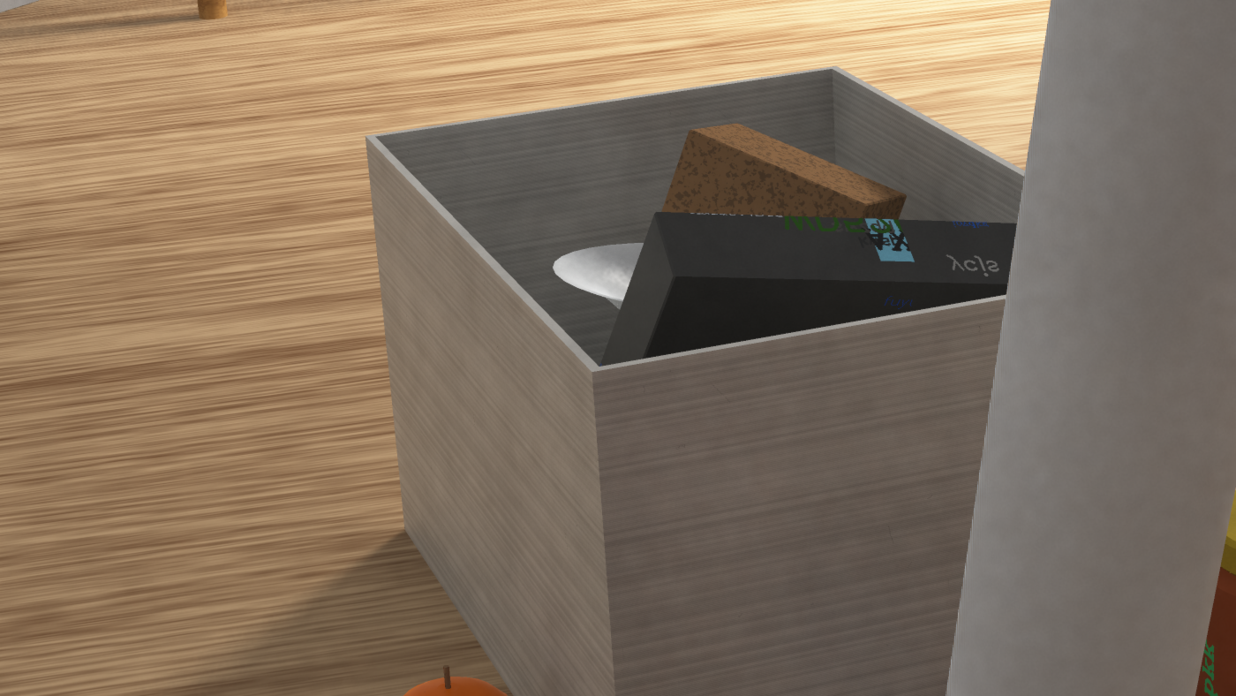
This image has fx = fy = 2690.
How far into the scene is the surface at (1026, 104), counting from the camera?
2.16 metres
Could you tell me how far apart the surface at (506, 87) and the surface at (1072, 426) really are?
1.59 metres
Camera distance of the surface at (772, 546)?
1.08 metres
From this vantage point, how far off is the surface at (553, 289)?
1.43 metres
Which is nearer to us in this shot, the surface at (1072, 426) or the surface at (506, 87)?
The surface at (1072, 426)
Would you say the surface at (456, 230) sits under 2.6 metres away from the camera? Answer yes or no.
Yes
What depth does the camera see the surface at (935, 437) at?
1.09 metres
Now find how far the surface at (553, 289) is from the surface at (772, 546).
0.38 metres
